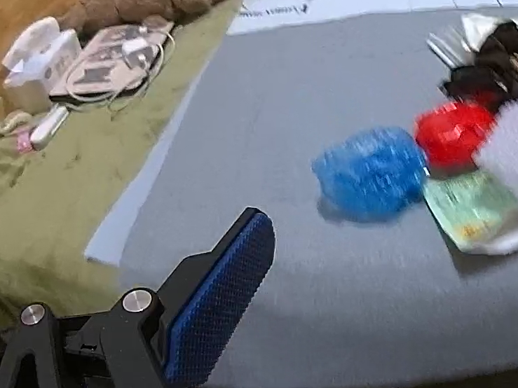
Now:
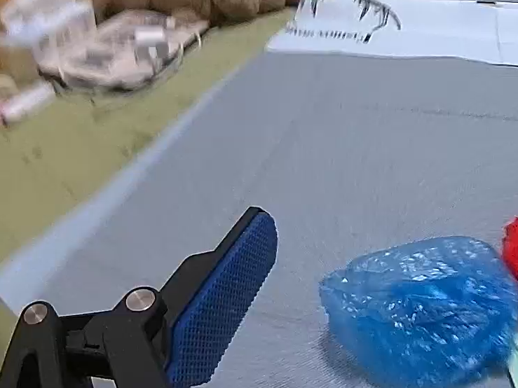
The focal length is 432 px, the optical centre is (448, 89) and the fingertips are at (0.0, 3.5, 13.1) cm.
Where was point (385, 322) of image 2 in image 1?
[351, 179]
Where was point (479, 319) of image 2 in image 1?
[401, 170]
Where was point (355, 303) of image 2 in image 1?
[332, 171]
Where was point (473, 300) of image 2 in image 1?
[396, 159]
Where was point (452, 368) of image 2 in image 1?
[391, 198]
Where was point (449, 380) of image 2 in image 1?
[391, 208]
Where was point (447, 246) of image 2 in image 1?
[378, 133]
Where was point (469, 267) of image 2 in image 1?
[392, 142]
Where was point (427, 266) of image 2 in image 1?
[369, 146]
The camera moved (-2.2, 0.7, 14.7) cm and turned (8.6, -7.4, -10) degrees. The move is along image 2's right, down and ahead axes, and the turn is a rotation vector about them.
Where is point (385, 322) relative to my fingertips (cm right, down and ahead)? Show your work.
Same point in image 1: (351, 179)
Lens distortion: too large to triangulate
Depth by eye ≈ 15.0 cm
Right of the camera ≈ -2.5 cm
Down from the camera ≈ 9.1 cm
Offset = (right, down, depth) − fingertips = (-2.5, 9.1, 15.0) − (0.0, 3.5, 13.1) = (-2.5, 5.6, 1.9) cm
Between the fingers? no
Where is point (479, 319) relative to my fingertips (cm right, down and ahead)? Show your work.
Same point in image 1: (401, 170)
Lens distortion: too large to triangulate
Depth by eye ≈ 15.8 cm
Right of the camera ≈ 1.2 cm
Down from the camera ≈ 9.4 cm
Offset = (right, down, depth) − fingertips = (1.2, 9.4, 15.8) − (0.0, 3.5, 13.1) = (1.2, 5.9, 2.7) cm
Between the fingers? no
